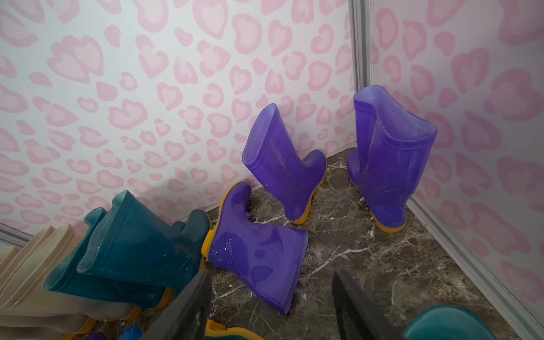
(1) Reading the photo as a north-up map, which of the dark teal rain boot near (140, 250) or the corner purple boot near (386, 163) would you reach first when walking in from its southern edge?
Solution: The dark teal rain boot.
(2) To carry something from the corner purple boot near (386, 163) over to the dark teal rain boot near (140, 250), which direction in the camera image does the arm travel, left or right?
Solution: Left.
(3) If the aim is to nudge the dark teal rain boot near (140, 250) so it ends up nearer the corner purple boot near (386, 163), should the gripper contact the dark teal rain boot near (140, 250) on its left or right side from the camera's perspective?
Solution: Left.
